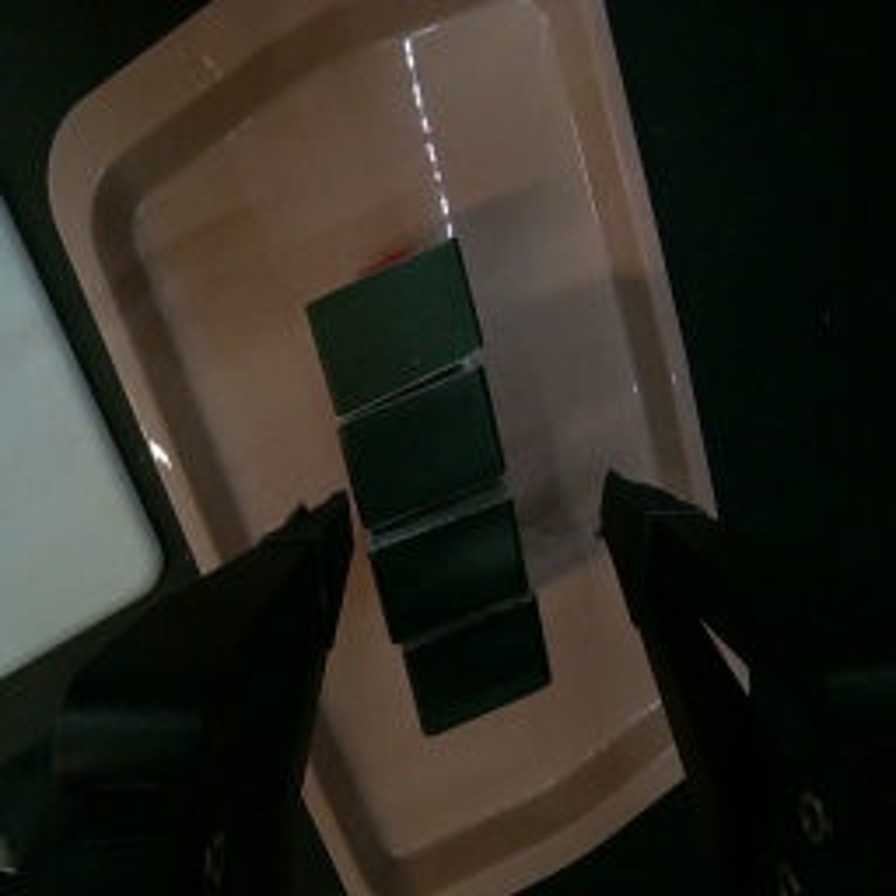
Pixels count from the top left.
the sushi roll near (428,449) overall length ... 3.5 centimetres
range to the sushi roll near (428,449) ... 12.8 centimetres
